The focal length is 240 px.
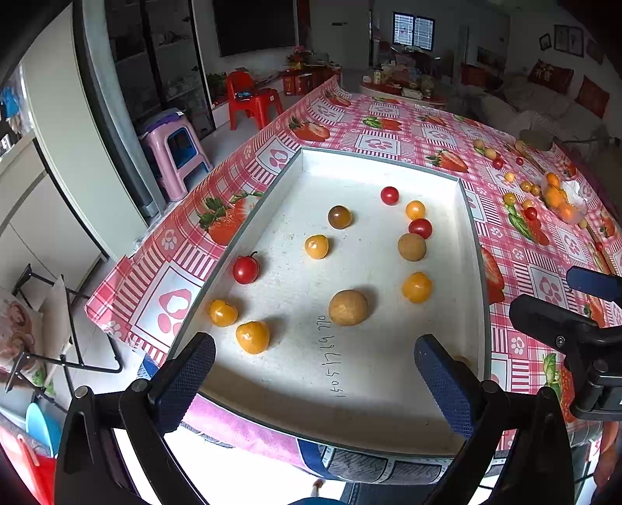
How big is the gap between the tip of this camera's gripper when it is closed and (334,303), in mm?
37

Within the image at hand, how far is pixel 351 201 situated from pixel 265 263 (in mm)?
120

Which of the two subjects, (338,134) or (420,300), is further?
(338,134)

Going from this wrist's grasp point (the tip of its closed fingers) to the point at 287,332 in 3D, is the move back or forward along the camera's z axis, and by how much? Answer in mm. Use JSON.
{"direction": "forward", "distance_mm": 42}

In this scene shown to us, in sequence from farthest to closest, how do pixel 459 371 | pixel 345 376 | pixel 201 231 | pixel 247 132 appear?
pixel 247 132 → pixel 201 231 → pixel 345 376 → pixel 459 371

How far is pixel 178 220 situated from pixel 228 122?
2186 millimetres

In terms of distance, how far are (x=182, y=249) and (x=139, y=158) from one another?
3.618 ft

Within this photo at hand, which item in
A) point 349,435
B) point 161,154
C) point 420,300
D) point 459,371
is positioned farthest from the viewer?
point 161,154

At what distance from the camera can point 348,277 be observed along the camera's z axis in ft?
0.66

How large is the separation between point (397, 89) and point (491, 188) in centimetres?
159.7

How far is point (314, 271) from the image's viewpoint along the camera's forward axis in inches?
8.08

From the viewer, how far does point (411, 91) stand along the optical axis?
1287 mm

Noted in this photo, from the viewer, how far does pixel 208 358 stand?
94 millimetres

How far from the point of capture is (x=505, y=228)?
0.796 feet

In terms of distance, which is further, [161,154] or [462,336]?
[161,154]

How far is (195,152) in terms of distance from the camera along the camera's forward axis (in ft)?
4.04

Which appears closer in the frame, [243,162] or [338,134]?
[243,162]

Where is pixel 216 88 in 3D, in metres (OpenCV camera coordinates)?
(-0.842, -1.543, 1.542)

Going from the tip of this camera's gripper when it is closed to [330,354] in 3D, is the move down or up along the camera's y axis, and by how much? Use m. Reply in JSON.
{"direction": "down", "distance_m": 0.028}

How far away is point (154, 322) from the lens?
0.17 meters

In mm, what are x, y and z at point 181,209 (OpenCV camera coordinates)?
(-116, -49, 184)

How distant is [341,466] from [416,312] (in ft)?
0.43

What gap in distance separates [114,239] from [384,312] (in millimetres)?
1285

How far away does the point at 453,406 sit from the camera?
0.204 ft

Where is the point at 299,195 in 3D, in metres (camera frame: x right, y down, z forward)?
(-0.017, -0.083, 0.273)

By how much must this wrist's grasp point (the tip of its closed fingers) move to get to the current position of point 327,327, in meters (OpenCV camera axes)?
(0.010, 0.011, 0.044)

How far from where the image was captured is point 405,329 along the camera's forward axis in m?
0.17
